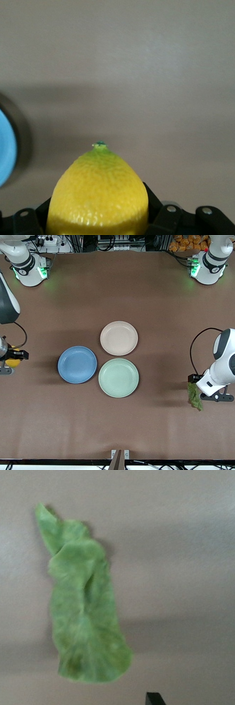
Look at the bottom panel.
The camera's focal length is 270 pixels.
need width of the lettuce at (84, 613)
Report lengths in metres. Close to 0.056 m.
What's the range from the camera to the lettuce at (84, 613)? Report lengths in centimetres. About 23.0 cm.
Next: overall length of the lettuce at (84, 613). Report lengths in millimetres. I make the lettuce at (84, 613) about 138 mm.
